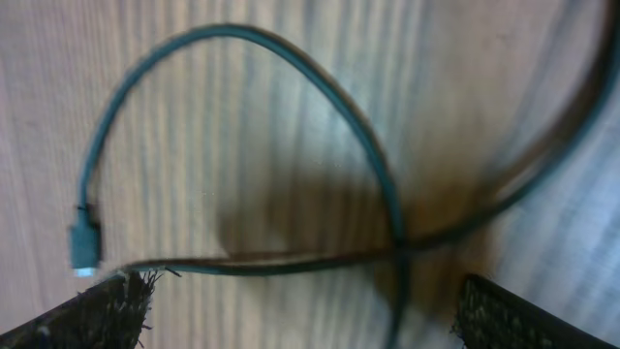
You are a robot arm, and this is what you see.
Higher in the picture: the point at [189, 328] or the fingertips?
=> the fingertips
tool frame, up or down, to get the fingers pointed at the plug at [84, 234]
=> down
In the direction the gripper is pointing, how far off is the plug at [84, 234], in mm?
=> 59
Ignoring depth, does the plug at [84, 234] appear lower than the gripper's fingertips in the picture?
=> no
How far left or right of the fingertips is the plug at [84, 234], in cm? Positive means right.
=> -11
